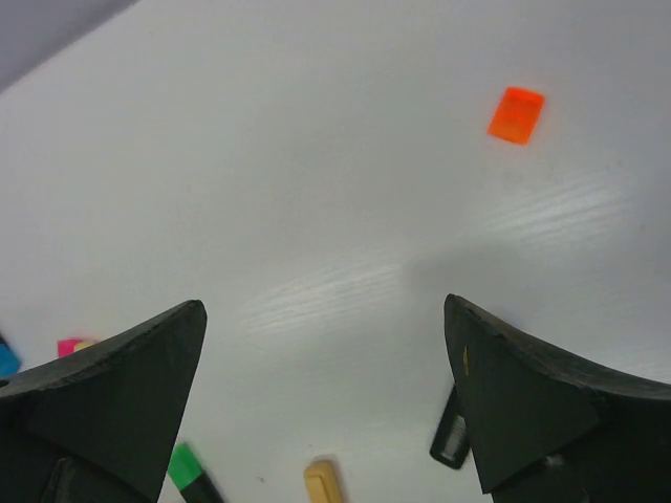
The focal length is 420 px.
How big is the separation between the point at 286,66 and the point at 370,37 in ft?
0.232

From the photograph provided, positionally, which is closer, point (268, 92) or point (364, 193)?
point (364, 193)

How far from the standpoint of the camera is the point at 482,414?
109 millimetres

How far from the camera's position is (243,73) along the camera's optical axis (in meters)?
0.345

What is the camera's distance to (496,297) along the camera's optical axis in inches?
10.95

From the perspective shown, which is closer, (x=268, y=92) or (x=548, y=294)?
(x=548, y=294)

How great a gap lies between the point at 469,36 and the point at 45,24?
1.274ft

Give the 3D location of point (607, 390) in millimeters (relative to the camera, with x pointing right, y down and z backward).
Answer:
(44, 22, -66)

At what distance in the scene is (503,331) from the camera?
0.106 m

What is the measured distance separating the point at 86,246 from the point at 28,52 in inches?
8.11

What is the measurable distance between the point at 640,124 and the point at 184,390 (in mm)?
289

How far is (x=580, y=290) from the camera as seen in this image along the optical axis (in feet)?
0.856

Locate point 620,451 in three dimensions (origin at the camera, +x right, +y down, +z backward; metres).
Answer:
(0.040, 0.028, -0.057)

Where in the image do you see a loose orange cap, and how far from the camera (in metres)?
(516, 115), 0.265 metres

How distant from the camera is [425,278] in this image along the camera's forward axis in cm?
29.4

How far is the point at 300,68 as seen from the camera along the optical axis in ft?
1.074

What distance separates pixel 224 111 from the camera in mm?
352

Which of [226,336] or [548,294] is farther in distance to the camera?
[226,336]
